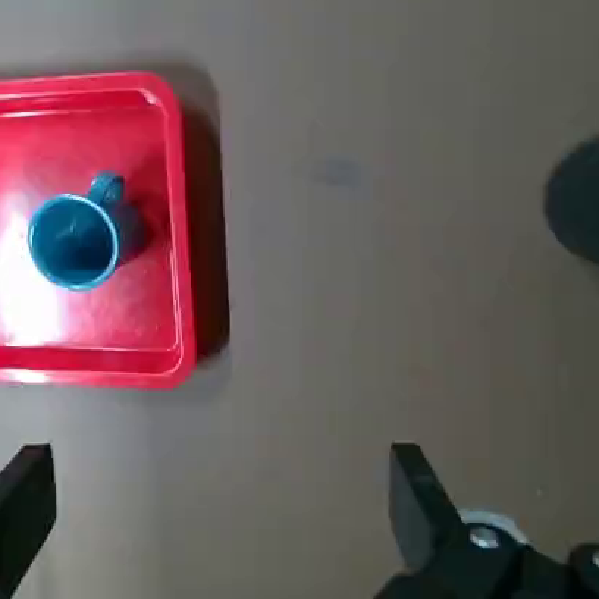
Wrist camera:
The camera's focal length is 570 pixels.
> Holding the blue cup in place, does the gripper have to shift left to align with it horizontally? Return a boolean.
true
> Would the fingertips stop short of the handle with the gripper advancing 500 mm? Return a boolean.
false
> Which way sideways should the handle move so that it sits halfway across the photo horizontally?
right
